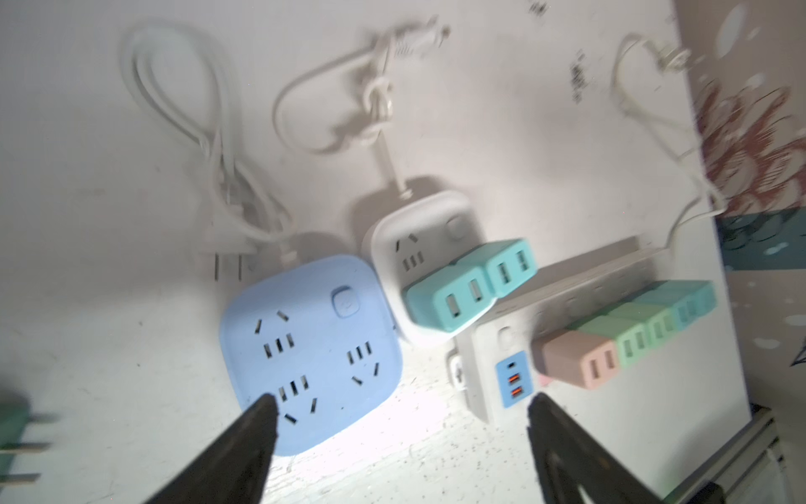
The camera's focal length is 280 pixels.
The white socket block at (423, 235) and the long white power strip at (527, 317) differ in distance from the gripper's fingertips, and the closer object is the white socket block.
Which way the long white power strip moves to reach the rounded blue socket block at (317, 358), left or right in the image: left.
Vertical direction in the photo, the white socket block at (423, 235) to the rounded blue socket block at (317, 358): down.
